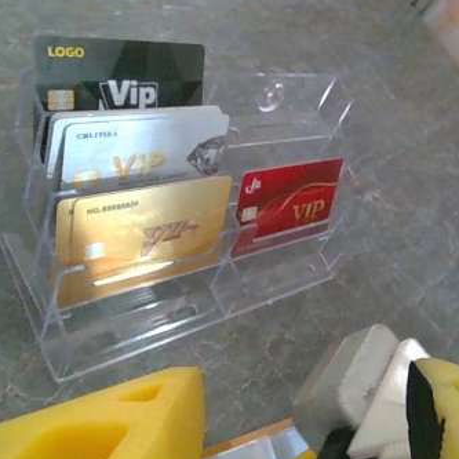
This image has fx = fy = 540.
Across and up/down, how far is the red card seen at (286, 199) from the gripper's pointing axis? 1.3 centimeters left / 7.6 centimeters down
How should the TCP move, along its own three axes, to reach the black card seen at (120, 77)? 8.6 centimeters left / 1.0 centimeters up / 17.5 centimeters forward
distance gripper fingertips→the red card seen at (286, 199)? 23.6 centimeters
